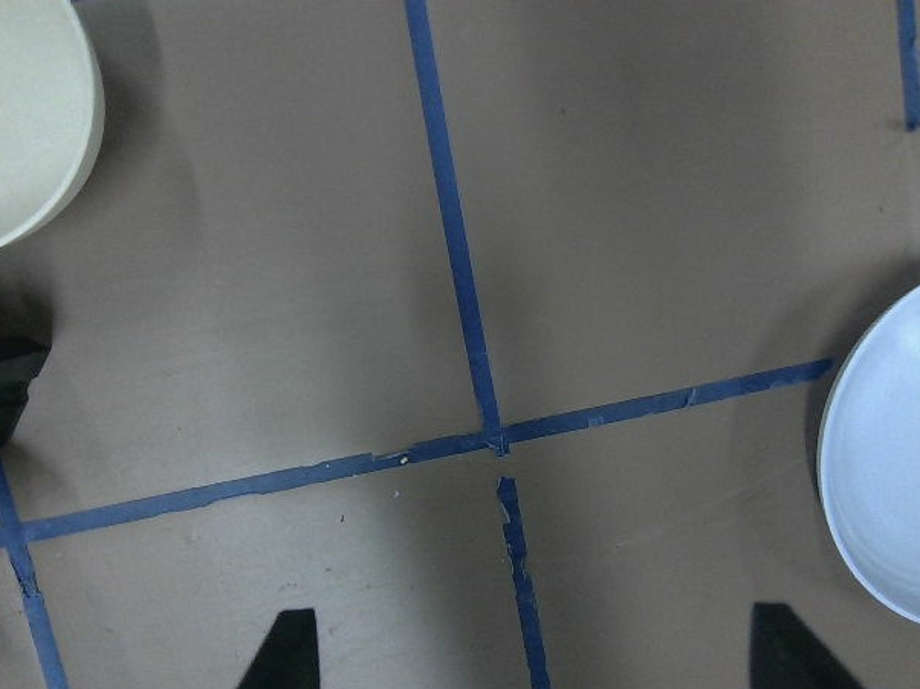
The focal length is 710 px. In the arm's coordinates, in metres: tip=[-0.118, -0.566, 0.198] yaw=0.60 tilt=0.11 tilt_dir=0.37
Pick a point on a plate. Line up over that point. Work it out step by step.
Plate: pixel (885, 485)
Spot straight below the gripper: (457, 433)
Offset right in the picture: about 0.231 m
Offset up in the picture: about -0.036 m
Picture right, in the arm's axes = (cos(yaw), sin(yaw)) = (cos(0.60), sin(0.60)) = (0.825, 0.565)
Picture up, in the arm's axes = (-sin(yaw), cos(yaw)) = (-0.565, 0.825)
Move = offset right * picture right + offset up * picture up = 0.231 * (0.825, 0.565) + (-0.036) * (-0.565, 0.825) = (0.211, 0.101) m
Target = tip + move = (-0.118, -0.566) + (0.211, 0.101) = (0.093, -0.465) m
Length of the move = sqrt(0.211^2 + 0.101^2) = 0.234 m
Lined up before the move (within 0.02 m)? 0.234 >= 0.02, so no
